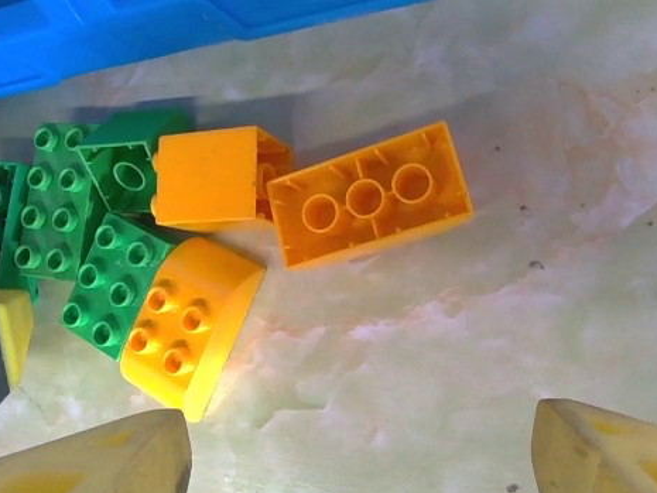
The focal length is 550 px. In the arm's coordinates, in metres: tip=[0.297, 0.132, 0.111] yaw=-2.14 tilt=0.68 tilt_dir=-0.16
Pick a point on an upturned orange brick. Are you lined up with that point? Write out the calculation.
Upturned orange brick: pixel (370, 212)
Spot straight below the gripper: (450, 372)
Gap right in the image ≈ -0.020 m
Gap up in the image ≈ 0.054 m
Image right, in the arm's axes = (cos(yaw), sin(yaw)) = (cos(-2.14), sin(-2.14)) = (-0.539, -0.842)
Image up, in the arm's axes = (-sin(yaw), cos(yaw)) = (0.842, -0.539)
Move = gap right * image right + gap up * image up = -0.020 * (-0.539, -0.842) + 0.054 * (0.842, -0.539) = (0.056, -0.012) m
Goal = tip + move = (0.297, 0.132) + (0.056, -0.012) = (0.353, 0.120) m
Length of the move = sqrt(0.056^2 + (-0.012)^2) = 0.057 m
Lined up (within 0.02 m)? 0.057 >= 0.02, so no
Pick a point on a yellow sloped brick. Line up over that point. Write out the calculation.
Yellow sloped brick: pixel (184, 325)
Spot straight below the gripper: (450, 372)
Gap right in the image ≈ -0.087 m
Gap up in the image ≈ 0.017 m
Image right, in the arm's axes = (cos(yaw), sin(yaw)) = (cos(-2.14), sin(-2.14)) = (-0.539, -0.842)
Image up, in the arm's axes = (-sin(yaw), cos(yaw)) = (0.842, -0.539)
Move = gap right * image right + gap up * image up = -0.087 * (-0.539, -0.842) + 0.017 * (0.842, -0.539) = (0.061, 0.064) m
Goal = tip + move = (0.297, 0.132) + (0.061, 0.064) = (0.358, 0.196) m
Length of the move = sqrt(0.061^2 + 0.064^2) = 0.088 m
Lined up before the move (within 0.02 m)? 0.088 >= 0.02, so no
